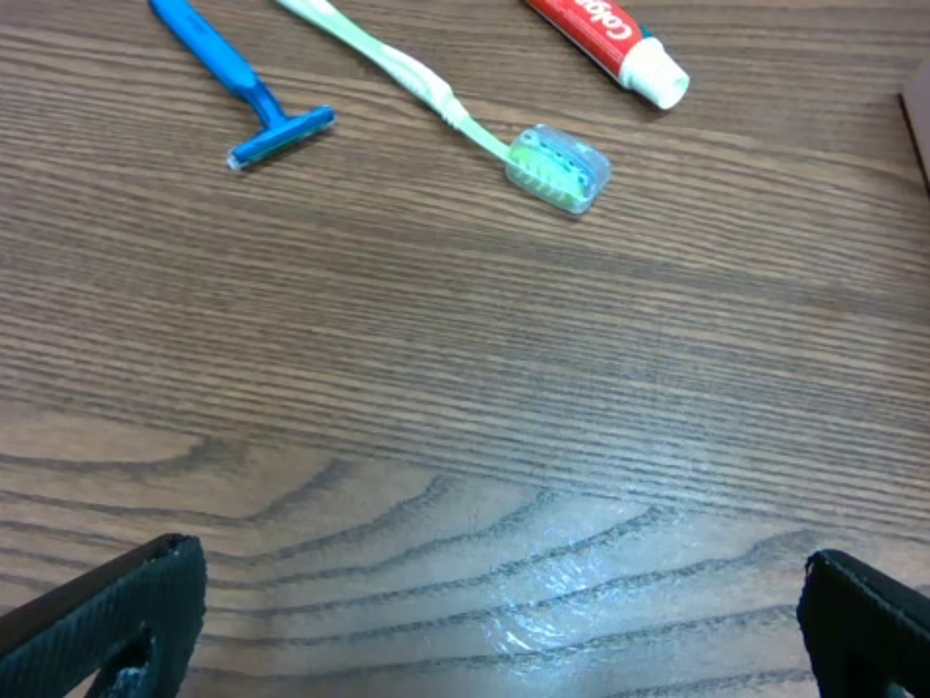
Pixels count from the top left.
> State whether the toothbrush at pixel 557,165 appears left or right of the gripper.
right
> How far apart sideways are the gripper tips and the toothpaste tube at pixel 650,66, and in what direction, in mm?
right by 61 millimetres
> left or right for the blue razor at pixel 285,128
left
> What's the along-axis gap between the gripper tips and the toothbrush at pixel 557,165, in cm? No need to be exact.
approximately 16 centimetres
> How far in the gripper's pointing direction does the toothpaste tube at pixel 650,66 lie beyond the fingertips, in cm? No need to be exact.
approximately 21 centimetres
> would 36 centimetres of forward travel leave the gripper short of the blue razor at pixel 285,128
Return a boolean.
false
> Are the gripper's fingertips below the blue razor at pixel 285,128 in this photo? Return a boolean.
true
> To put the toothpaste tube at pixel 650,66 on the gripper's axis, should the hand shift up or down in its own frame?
up
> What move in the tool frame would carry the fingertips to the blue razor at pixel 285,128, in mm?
left by 78 millimetres; up by 44 millimetres; forward by 170 millimetres
